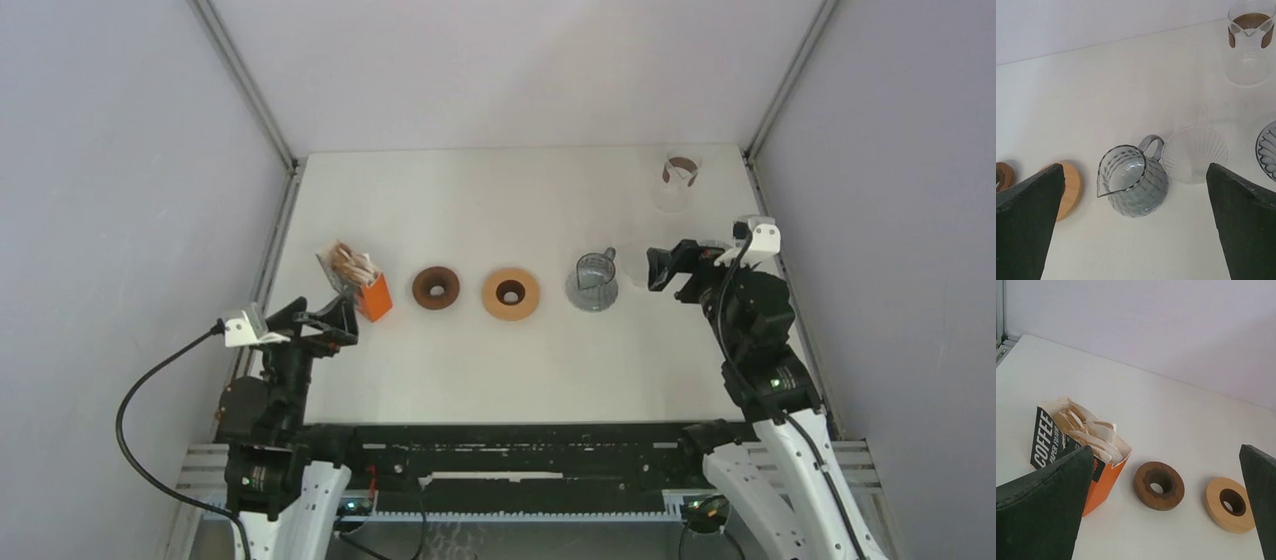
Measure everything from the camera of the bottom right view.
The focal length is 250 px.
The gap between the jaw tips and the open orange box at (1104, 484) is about 24.4 centimeters.
